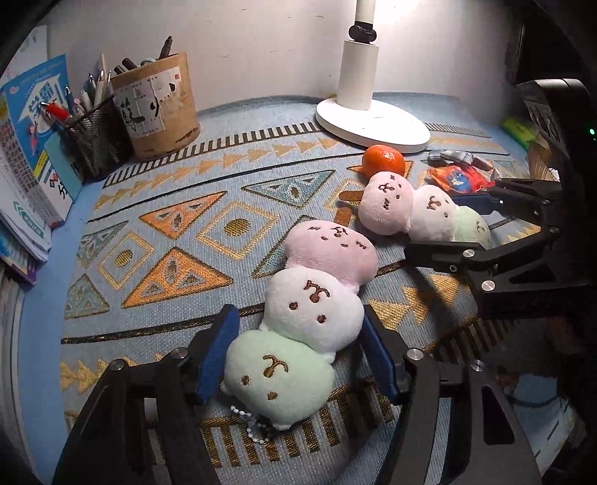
Input: Can you measure pixel <447, 296> to pixel <315, 215>? (in metres) No need to be exact. Answer in JSON.
Output: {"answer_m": 0.11}
Input: When you look at this picture and think about how far things are from the camera, which would you say is nearer, pixel <139, 130> or pixel <447, 296>? Answer in JSON.
Output: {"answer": "pixel <447, 296>"}
Input: how about pixel <315, 215>, is it farther than 0.1 meters from the camera
Answer in JSON.
Output: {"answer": true}
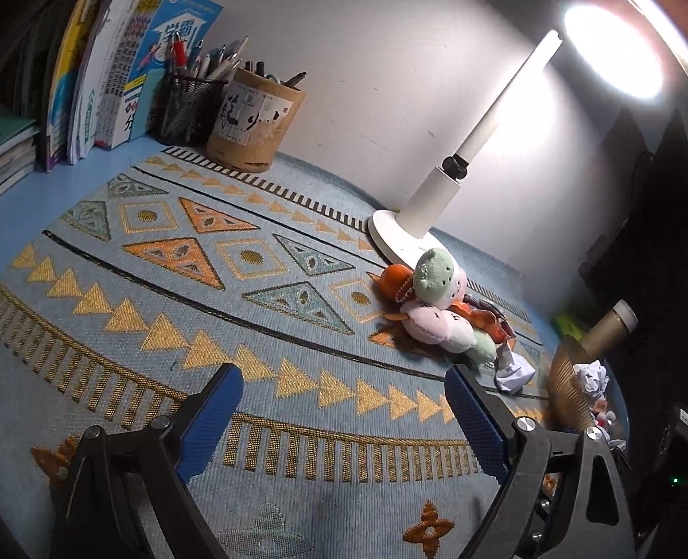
Input: Can you measure pixel <421, 285> to pixel <357, 137>? (in metres) No need to be exact. Answer in JSON.
Output: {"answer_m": 0.26}
Input: When you look at this picture and think about how far things are from the camera, which would you say is nearer, pixel <516, 339> or pixel <421, 285>? Answer in JSON.
Output: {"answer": "pixel <421, 285>"}
Input: how about pixel <312, 377>, is it farther than 0.093 meters from the camera
Answer in JSON.
Output: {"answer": true}
